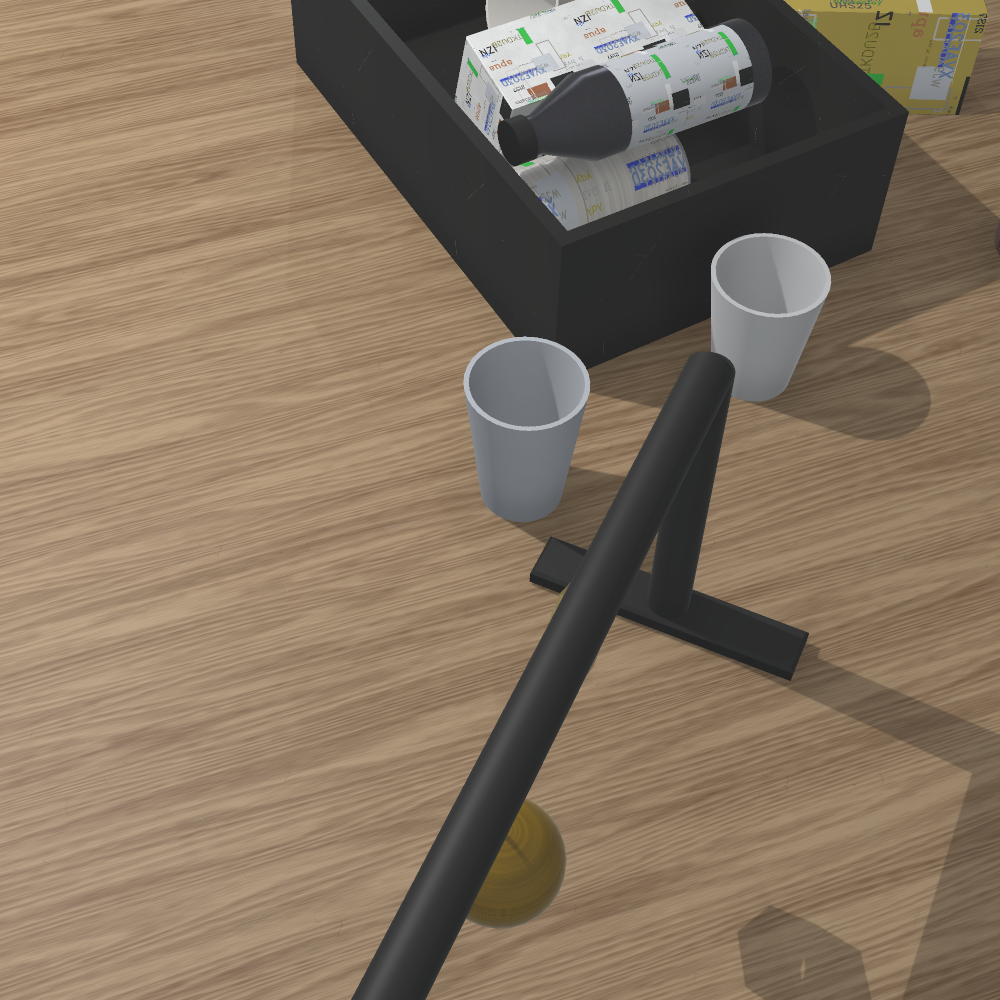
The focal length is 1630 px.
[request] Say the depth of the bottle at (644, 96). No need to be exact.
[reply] Approximately 104 cm
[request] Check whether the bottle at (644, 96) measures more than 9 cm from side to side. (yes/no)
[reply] No
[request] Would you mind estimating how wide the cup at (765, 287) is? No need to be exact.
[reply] Approximately 6 cm
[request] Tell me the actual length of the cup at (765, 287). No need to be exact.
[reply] Approximately 10 cm
